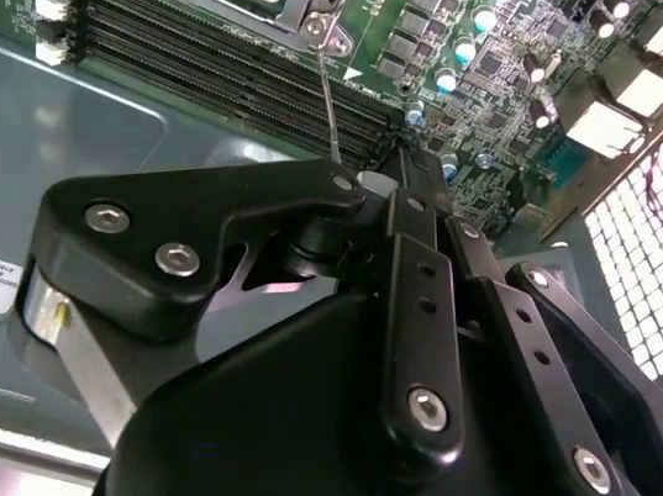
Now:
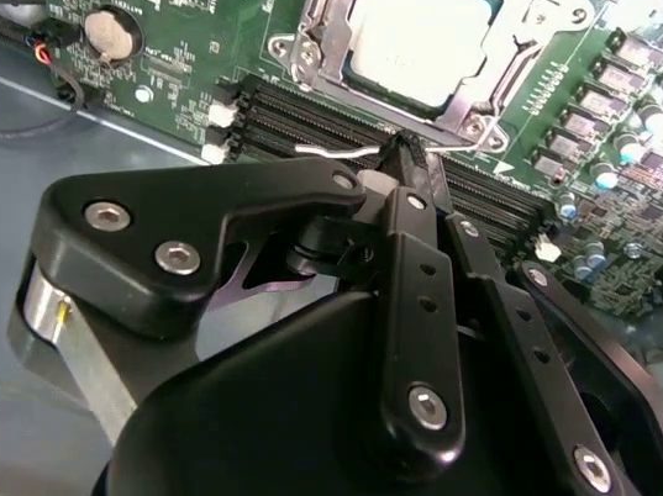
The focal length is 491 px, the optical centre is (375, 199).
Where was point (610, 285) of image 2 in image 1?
[468, 199]
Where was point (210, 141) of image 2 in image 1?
[43, 38]
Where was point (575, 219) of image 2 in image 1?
[428, 128]
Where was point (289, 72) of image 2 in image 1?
out of view
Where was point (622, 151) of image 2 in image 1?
[457, 51]
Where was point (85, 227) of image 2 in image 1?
on the gripper
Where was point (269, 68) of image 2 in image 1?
out of view
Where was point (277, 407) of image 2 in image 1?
on the gripper
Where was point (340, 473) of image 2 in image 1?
on the gripper
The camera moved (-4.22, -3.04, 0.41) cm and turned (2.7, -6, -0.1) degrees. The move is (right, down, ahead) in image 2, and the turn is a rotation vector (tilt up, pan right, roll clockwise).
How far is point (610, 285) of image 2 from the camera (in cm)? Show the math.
Match in image 1: (468, 199)
Lens distortion: small
Without the rotation = (468, 199) rotated by (-2.7, 6, 0.1) degrees = (523, 223)
Parallax in x = 523 - 610 = -87 px
Pixels from centre = 523 - 375 = 148 px
Depth = (focal length * move right - pixels from centre * move ahead) / parallax = (491 * (-4.22) - 148 * 0.41) / (-87) = (-2072.02 - 60.68) / (-87) = -2132.7 / (-87) = 24.5 cm
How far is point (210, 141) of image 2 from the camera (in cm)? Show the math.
Match in image 1: (43, 38)
Lens distortion: small
Without the rotation = (43, 38) rotated by (-2.7, 6, 0.1) degrees = (117, 72)
Parallax in x = 117 - 210 = -93 px
Pixels from centre = 117 - 375 = -258 px
Depth = (focal length * move right - pixels from centre * move ahead) / parallax = (491 * (-4.22) - (-258) * 0.41) / (-93) = (-2072.02 - (-105.78)) / (-93) = -1966.24 / (-93) = 21.1 cm
